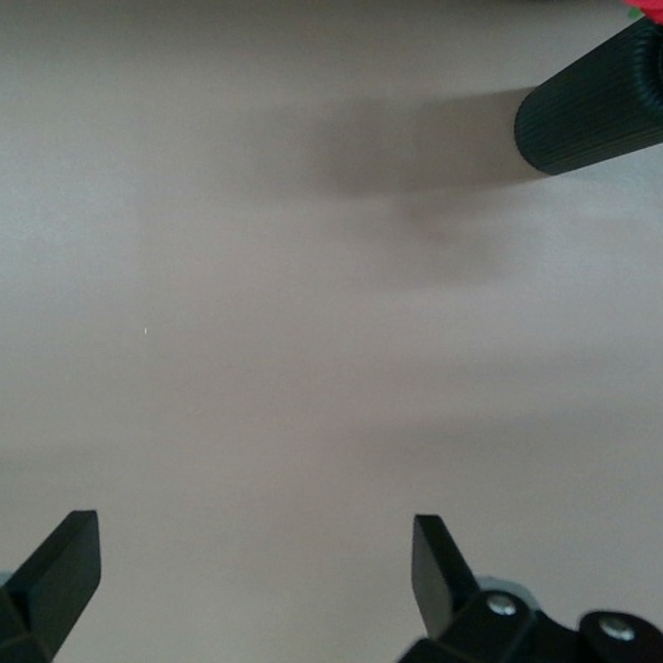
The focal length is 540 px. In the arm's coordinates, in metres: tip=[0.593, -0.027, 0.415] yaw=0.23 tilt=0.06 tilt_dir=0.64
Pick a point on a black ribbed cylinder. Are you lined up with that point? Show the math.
Black ribbed cylinder: at (613, 104)
Going straight down, the gripper lands at: (261, 354)
Error right in the image ~ 0.283 m
Error up in the image ~ 0.212 m
Image right, in the arm's axes = (cos(yaw), sin(yaw)) = (cos(0.23), sin(0.23)) = (0.974, 0.228)
Image up, in the arm's axes = (-sin(yaw), cos(yaw)) = (-0.228, 0.974)
Move = error right * image right + error up * image up = 0.283 * (0.974, 0.228) + 0.212 * (-0.228, 0.974) = (0.227, 0.271) m
Goal = tip + move = (0.593, -0.027) + (0.227, 0.271) = (0.820, 0.244) m
Length of the move = sqrt(0.227**2 + 0.271**2) = 0.354 m
Lined up (within 0.02 m)? 0.354 >= 0.02, so no
